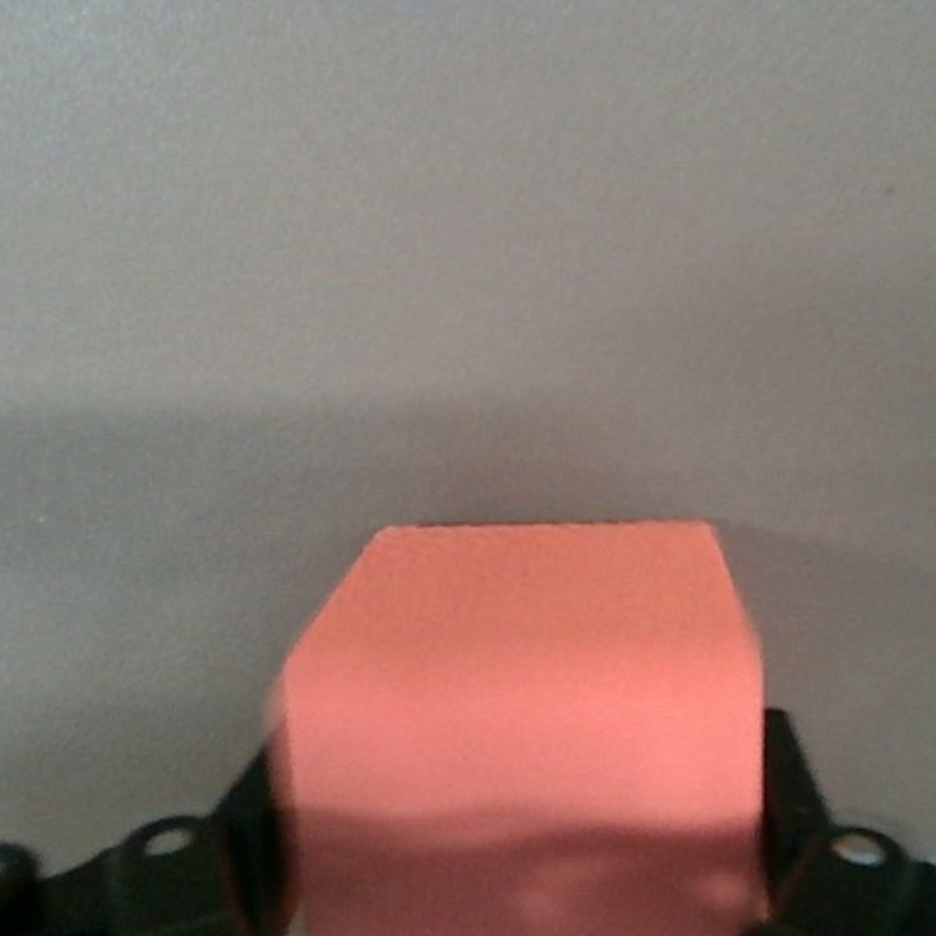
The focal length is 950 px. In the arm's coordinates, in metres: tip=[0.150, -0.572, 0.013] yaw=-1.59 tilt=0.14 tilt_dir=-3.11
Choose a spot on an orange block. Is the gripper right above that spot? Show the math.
Orange block: pixel (520, 743)
Going straight down, the gripper lands at: (541, 776)
Offset right in the picture ≈ 0.001 m
Offset up in the picture ≈ 0.032 m
Picture right, in the arm's axes = (cos(yaw), sin(yaw)) = (cos(-1.59), sin(-1.59)) = (-0.019, -1.000)
Picture up, in the arm's axes = (-sin(yaw), cos(yaw)) = (1.000, -0.019)
Move = offset right × picture right + offset up × picture up = 0.001 × (-0.019, -1.000) + 0.032 × (1.000, -0.019) = (0.032, -0.002) m
Goal = tip + move = (0.150, -0.572) + (0.032, -0.002) = (0.182, -0.574) m
Distance to move = √(0.032² + (-0.002)²) = 0.032 m
Lined up (within 0.02 m)? 0.032 ≥ 0.02, so no
